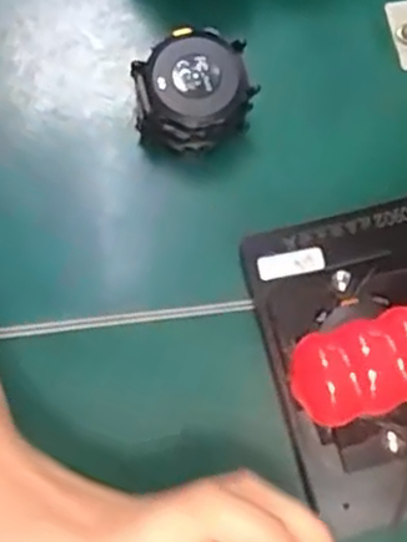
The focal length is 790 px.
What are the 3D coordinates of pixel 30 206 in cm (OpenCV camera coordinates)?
(-9.0, -3.4, 41.0)

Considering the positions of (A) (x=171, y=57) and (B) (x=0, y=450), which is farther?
(A) (x=171, y=57)

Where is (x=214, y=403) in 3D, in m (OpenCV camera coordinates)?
(0.005, 0.062, 0.388)

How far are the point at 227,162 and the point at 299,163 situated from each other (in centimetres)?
3.7

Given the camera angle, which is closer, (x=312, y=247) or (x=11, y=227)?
(x=312, y=247)

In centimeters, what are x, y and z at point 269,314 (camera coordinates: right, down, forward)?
(2.9, 1.9, 35.7)

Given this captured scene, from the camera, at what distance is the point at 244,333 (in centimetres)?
38.6

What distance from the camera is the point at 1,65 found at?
1.288 ft

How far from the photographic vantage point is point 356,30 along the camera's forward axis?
16.33 inches

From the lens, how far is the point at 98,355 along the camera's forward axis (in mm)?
395

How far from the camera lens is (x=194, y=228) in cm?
40.3

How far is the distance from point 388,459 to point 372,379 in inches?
7.26

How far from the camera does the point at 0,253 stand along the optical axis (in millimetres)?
416

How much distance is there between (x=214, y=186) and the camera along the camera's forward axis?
406 millimetres

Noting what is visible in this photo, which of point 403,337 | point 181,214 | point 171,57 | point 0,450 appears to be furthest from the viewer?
point 181,214

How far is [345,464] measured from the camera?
349 mm

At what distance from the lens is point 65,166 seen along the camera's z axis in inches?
15.81

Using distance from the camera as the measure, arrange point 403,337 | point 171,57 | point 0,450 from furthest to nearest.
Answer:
point 171,57
point 0,450
point 403,337

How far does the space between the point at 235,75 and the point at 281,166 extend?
0.064 m

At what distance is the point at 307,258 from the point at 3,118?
169 millimetres

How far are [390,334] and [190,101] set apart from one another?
0.208m

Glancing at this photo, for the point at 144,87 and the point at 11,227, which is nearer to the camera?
the point at 144,87

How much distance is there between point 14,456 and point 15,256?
0.143 metres
